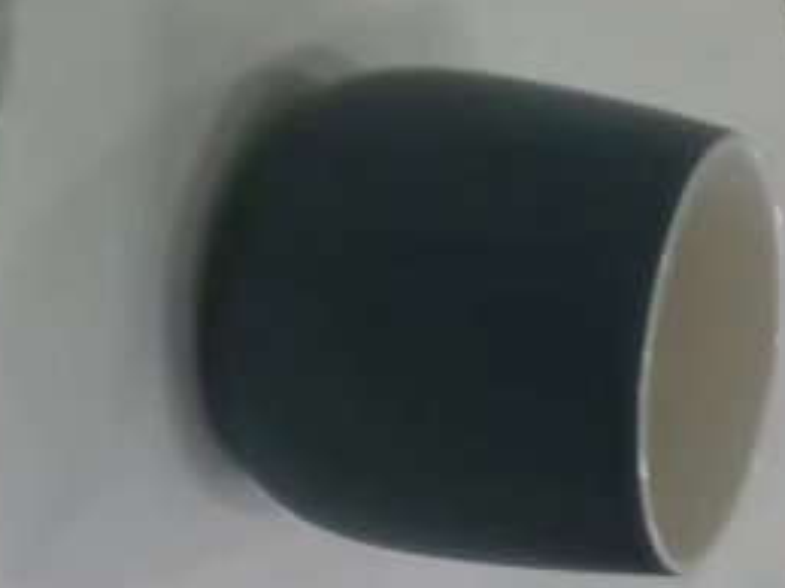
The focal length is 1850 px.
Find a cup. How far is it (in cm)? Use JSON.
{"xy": [492, 295], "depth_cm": 31.6}
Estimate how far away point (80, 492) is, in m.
0.328
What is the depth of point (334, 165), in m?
0.341
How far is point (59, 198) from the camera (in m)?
0.318
